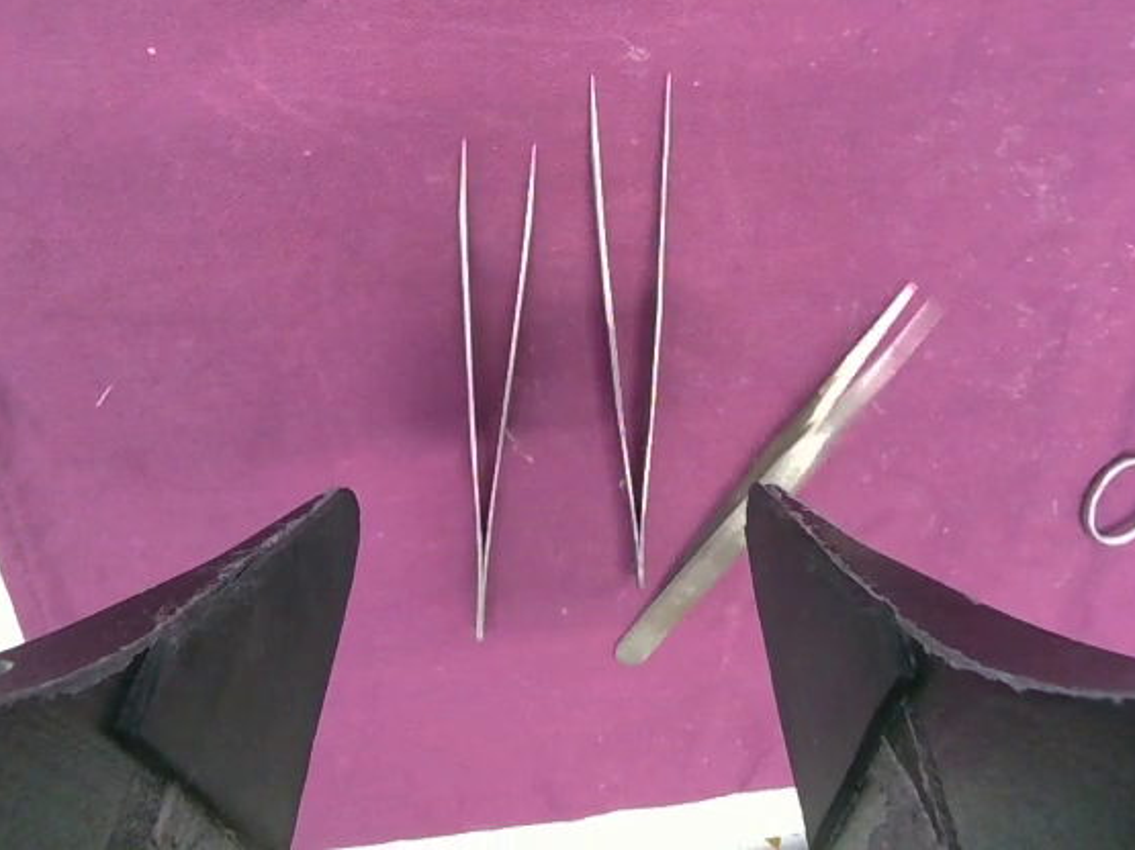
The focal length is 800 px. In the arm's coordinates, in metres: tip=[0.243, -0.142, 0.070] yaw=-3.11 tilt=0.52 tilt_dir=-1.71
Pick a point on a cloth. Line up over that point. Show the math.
Cloth: at (956, 82)
Going straight down, the gripper lands at: (540, 390)
Error right in the image ≈ 0.099 m
Error up in the image ≈ 0.076 m
Image right, in the arm's axes = (cos(yaw), sin(yaw)) = (cos(-3.11), sin(-3.11)) = (-1.000, -0.032)
Image up, in the arm's axes = (-sin(yaw), cos(yaw)) = (0.032, -1.000)
Move = error right * image right + error up * image up = 0.099 * (-1.000, -0.032) + 0.076 * (0.032, -1.000) = (-0.097, -0.079) m
Goal = tip + move = (0.243, -0.142) + (-0.097, -0.079) = (0.146, -0.221) m
Distance to move = sqrt((-0.097)^2 + (-0.079)^2) = 0.125 m
Lined up before moving (within 0.02 m)? 0.125 >= 0.02, so no
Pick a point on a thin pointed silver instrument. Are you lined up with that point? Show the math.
Thin pointed silver instrument: at (637, 481)
Going straight down, the gripper lands at: (540, 390)
Error right in the image ≈ 0.025 m
Error up in the image ≈ -0.027 m
Image right, in the arm's axes = (cos(yaw), sin(yaw)) = (cos(-3.11), sin(-3.11)) = (-1.000, -0.032)
Image up, in the arm's axes = (-sin(yaw), cos(yaw)) = (0.032, -1.000)
Move = error right * image right + error up * image up = 0.025 * (-1.000, -0.032) + (-0.027) * (0.032, -1.000) = (-0.026, 0.026) m
Goal = tip + move = (0.243, -0.142) + (-0.026, 0.026) = (0.217, -0.116) m
Distance to move = sqrt((-0.026)^2 + 0.026^2) = 0.037 m
Lined up (within 0.02 m)? 0.037 >= 0.02, so no
